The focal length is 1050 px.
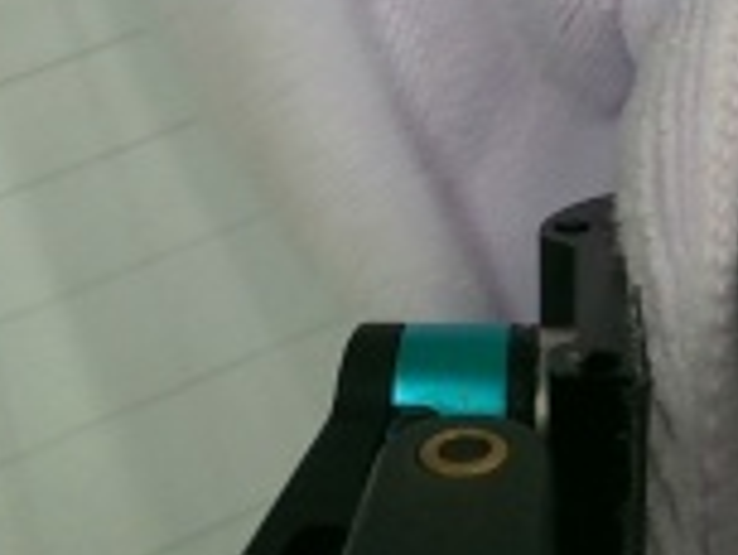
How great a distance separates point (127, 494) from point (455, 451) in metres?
0.08

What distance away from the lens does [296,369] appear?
5.62 inches

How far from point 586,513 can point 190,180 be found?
0.312ft

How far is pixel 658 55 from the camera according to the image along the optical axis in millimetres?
111

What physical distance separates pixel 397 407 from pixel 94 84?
0.334 feet

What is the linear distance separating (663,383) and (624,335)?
0.039 ft

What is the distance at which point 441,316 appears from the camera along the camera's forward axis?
130mm

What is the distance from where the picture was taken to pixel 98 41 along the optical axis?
0.562 feet

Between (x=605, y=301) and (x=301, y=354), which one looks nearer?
(x=605, y=301)

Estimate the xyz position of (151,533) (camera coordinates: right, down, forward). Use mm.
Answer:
(-26, 31, 137)

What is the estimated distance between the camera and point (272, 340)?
14.5cm

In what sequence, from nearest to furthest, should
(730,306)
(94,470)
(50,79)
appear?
(730,306) < (94,470) < (50,79)

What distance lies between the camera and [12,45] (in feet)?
0.57

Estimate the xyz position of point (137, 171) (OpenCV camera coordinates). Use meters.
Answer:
(-0.032, -0.015, 0.160)

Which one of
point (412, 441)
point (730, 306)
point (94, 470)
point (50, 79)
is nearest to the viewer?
point (412, 441)

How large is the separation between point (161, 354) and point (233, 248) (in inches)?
0.68

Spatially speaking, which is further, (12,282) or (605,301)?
(12,282)

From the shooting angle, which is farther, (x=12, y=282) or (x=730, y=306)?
(x=12, y=282)

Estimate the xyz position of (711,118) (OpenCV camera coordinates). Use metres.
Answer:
(0.034, -0.016, 0.101)

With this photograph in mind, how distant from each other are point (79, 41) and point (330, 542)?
0.12 meters

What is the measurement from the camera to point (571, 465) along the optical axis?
7.8 centimetres

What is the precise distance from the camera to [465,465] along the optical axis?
68mm

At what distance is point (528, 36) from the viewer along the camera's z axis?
0.452 ft
